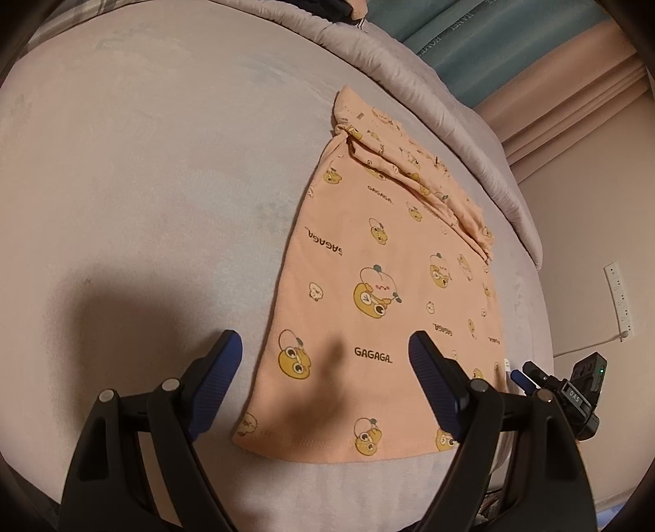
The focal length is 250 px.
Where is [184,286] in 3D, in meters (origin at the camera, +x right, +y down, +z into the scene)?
(-0.076, 0.010, 0.116)

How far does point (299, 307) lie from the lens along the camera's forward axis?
0.147m

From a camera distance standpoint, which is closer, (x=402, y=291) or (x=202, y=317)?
(x=202, y=317)

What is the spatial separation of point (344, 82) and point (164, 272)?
0.447 m

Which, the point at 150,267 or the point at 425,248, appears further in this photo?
the point at 425,248

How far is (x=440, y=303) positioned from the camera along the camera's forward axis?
0.791ft

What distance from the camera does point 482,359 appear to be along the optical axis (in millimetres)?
260

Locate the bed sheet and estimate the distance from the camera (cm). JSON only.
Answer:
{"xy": [143, 184], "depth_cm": 11.9}

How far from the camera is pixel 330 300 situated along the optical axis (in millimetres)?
164

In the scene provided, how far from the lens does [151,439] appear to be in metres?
0.074

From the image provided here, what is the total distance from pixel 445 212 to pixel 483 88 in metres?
1.341

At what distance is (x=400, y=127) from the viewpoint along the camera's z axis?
38.8 centimetres

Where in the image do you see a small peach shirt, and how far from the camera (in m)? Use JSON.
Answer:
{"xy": [381, 278], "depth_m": 0.202}

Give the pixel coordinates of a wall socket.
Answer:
[620, 299]

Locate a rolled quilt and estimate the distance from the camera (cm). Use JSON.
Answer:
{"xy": [430, 94], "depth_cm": 48.5}

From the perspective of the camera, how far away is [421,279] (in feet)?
0.774

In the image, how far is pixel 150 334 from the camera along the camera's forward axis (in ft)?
0.313

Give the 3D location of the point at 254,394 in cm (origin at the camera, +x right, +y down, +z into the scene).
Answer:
(-3.7, 6.3, 11.0)

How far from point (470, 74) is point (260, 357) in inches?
62.22

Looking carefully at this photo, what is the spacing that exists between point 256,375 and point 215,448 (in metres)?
0.046

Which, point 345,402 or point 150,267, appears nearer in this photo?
point 150,267
